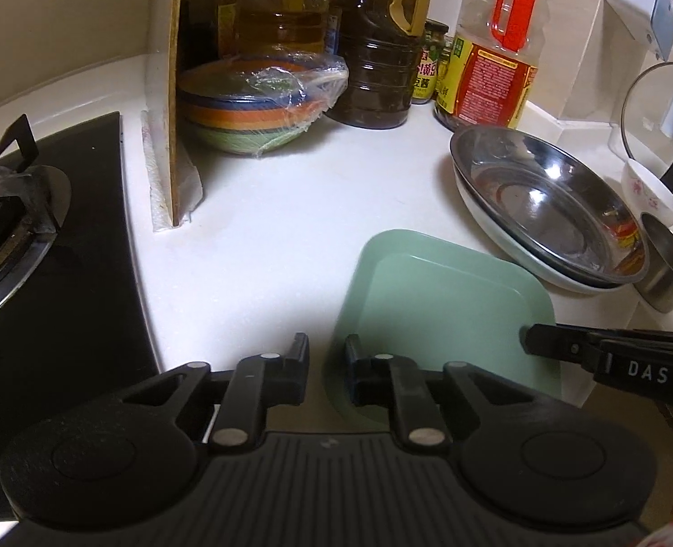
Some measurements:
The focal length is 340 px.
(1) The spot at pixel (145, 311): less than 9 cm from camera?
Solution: no
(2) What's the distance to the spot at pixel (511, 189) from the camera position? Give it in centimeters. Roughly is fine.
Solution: Estimated at 29 cm.
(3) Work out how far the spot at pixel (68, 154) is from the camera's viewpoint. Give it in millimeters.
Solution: Estimated at 259 mm.
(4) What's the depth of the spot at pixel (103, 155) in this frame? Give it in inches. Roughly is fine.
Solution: 10 in or so.
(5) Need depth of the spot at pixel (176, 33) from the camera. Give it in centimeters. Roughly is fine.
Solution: I'd estimate 13 cm.
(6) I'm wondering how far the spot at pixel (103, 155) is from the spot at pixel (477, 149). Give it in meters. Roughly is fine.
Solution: Around 0.37 m, point to point.
